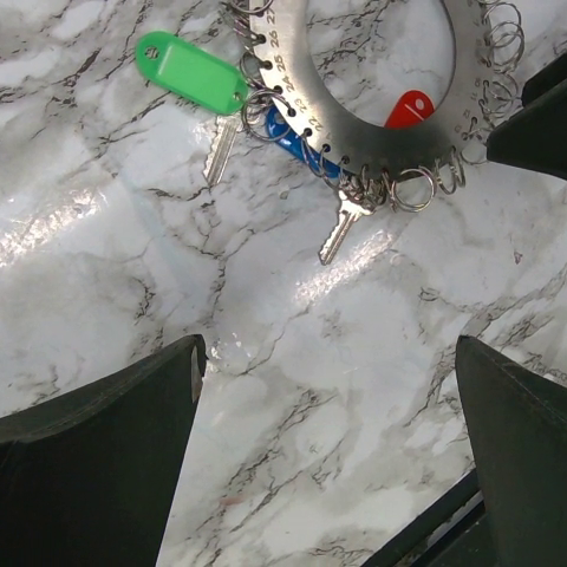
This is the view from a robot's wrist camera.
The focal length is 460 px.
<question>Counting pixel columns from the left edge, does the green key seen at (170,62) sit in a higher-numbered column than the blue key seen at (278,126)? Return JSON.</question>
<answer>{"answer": "no"}</answer>
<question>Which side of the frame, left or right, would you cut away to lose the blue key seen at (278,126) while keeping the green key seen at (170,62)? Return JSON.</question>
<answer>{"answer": "right"}</answer>
